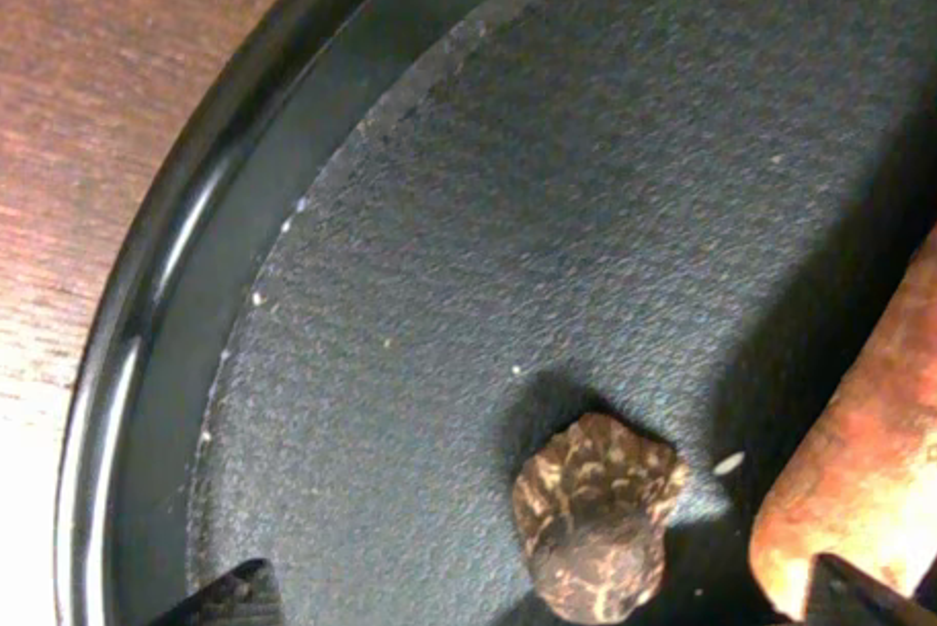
Input: In image terms, is the carrot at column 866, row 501 left of the end effector?
Output: nope
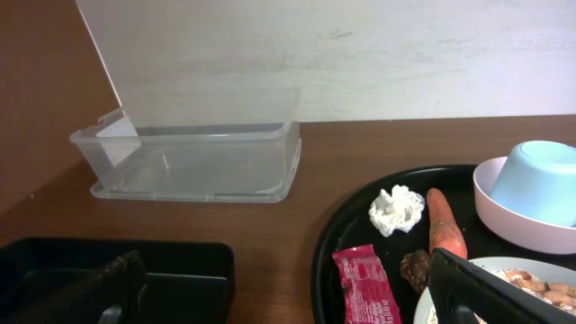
Input: In image terms, is the white plate at column 549, row 273 left of the end effector?
Output: nope
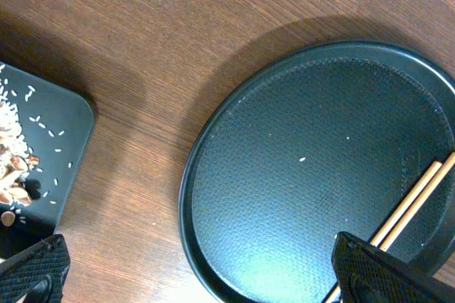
Input: In image terms, is the black tray at column 324, row 135 left of the end effector?
Output: nope
